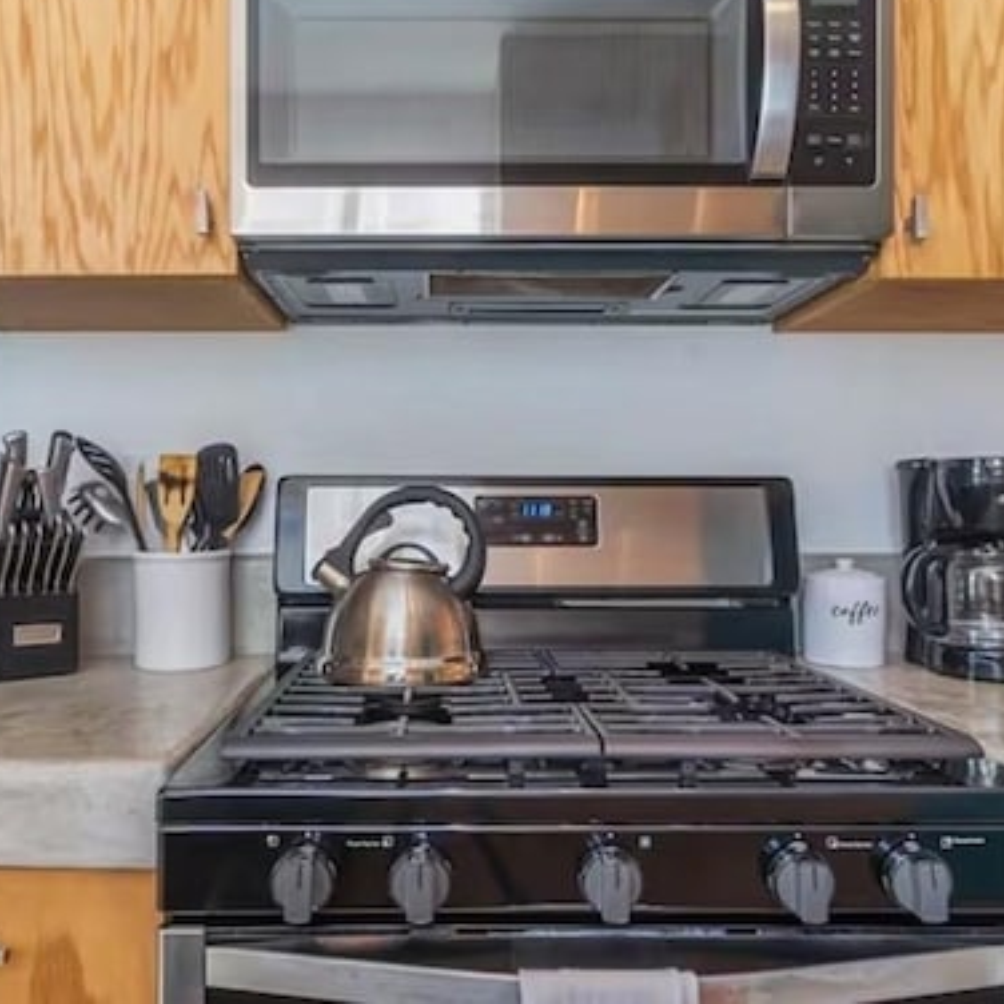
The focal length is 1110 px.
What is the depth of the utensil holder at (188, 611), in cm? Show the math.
Edges: (182, 552), (182, 672)
Physical span: about 15.5 cm
Span in pixels = 672 - 552 = 120 px
Depth = focal length * physical span / span in pixels = 1110 * 15.5 / 120 = 143.4 cm
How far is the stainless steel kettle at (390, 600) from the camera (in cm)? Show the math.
Edges: (408, 485), (408, 691)
Physical span: about 22.4 cm
Span in pixels = 691 - 485 = 206 px
Depth = focal length * physical span / span in pixels = 1110 * 22.4 / 206 = 120.7 cm
